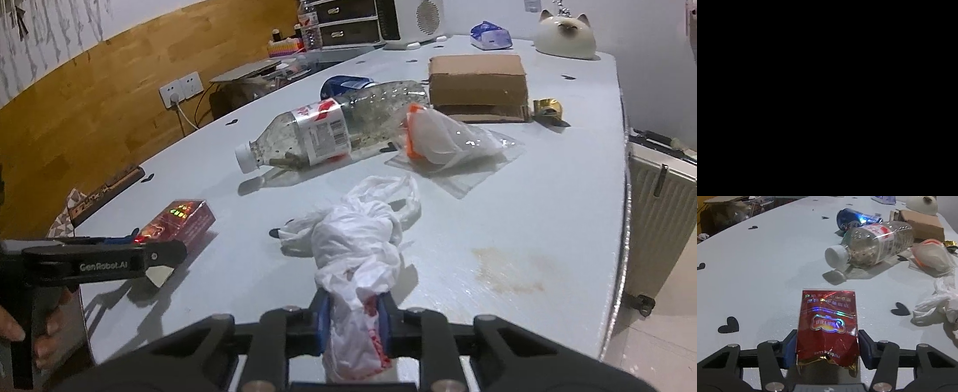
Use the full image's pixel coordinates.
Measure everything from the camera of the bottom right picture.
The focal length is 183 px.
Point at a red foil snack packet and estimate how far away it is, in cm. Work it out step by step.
Position in the image: (828, 316)
Edge pixels: (797, 325), (857, 330)
Apparent span = sqrt((857 - 797)**2 + (330 - 325)**2) = 60 px
True span ~ 4.8 cm
Depth = focal length * true span / apparent span = 183 * 4.8 / 60 = 14.6 cm
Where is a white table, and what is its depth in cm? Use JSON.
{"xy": [756, 264], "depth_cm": 29.3}
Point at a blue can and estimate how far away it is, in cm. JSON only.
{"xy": [853, 220], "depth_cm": 37.2}
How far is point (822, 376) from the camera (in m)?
0.15
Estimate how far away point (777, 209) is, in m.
0.58
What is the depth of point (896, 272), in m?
0.30
